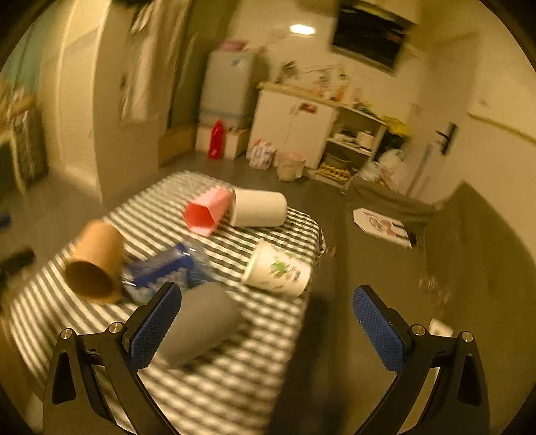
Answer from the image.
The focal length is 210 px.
**Question:** Using depth, how far is the pink cup located at <203, 213> from the white leaf-printed paper cup located at <272, 269>?
**Answer:** They're about 16.8 centimetres apart.

**Question:** From the image, estimate how long the pink cup located at <203, 213> really is.
**Answer:** Around 9.8 centimetres long.

**Question:** From the camera's point of view, which is nearer: the pink cup located at <203, 213> or the white leaf-printed paper cup located at <272, 269>?
**Answer:** The nearer one is the white leaf-printed paper cup.

**Question:** the depth at the brown paper cup located at <103, 260>?
**Answer:** That's 18.4 centimetres.

